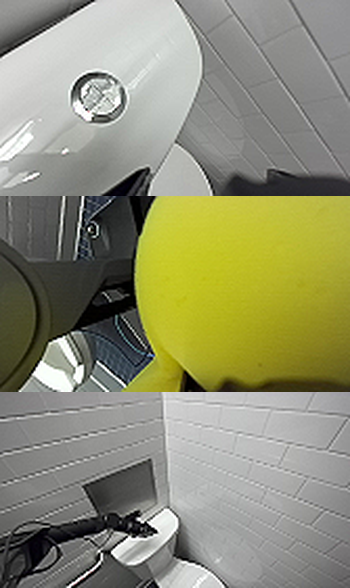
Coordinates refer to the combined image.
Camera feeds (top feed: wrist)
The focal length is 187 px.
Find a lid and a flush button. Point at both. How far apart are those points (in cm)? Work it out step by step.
Lid: at (180, 174), depth ≈ 70.0 cm
Flush button: at (99, 96), depth ≈ 20.5 cm
Gap across the image ≈ 29.4 cm
Depth gap = 70.0 - 20.5 = 49.5 cm
Total distance = √(gap across the image² + depth gap²) = √(29.4² + 49.5²) = 57.6 cm
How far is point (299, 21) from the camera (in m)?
0.291
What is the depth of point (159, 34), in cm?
28.0
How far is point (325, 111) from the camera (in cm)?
36.5
